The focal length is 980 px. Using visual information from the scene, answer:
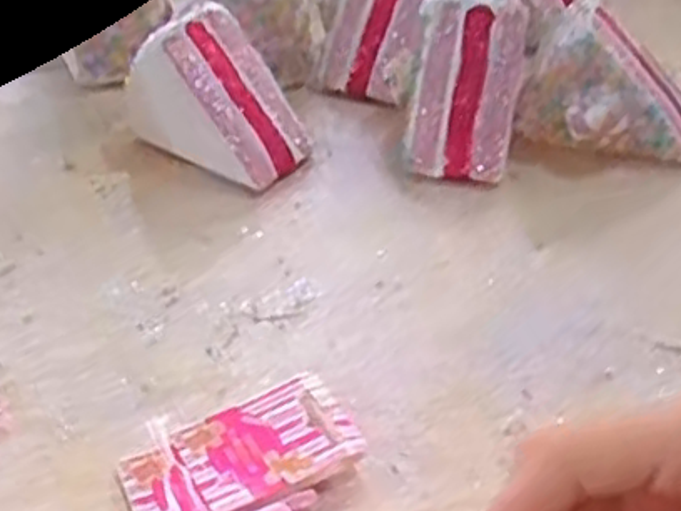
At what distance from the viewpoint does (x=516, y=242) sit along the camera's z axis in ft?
1.461

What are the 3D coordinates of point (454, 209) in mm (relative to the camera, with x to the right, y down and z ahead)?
(53, -21, 462)

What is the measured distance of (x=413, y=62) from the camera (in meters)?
0.489

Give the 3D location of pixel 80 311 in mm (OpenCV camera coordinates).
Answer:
(-107, 23, 399)

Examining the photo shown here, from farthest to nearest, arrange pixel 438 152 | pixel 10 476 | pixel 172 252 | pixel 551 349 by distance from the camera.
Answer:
pixel 438 152 → pixel 172 252 → pixel 551 349 → pixel 10 476

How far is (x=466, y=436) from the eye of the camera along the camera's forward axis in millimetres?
359

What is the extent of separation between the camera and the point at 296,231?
44.8cm

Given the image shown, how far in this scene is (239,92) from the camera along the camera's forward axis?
1.544ft

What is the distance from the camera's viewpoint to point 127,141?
0.495 metres

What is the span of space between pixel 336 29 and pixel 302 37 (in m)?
0.023

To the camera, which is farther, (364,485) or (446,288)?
(446,288)

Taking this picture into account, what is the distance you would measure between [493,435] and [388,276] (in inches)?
3.61

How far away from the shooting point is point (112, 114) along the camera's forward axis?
20.11 inches

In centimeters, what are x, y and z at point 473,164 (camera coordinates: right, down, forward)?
(6.3, -4.3, 47.2)

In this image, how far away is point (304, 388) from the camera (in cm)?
36.3

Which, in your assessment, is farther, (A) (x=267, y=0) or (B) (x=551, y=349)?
(A) (x=267, y=0)

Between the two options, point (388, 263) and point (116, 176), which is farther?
point (116, 176)

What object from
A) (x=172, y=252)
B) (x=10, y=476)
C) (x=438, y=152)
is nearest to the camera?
(x=10, y=476)

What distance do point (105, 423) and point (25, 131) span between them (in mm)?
203

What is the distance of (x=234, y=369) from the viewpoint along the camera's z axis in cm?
37.8

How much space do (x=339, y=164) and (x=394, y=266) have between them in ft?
0.262

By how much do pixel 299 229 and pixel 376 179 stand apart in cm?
5.2

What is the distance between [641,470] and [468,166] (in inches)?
9.44
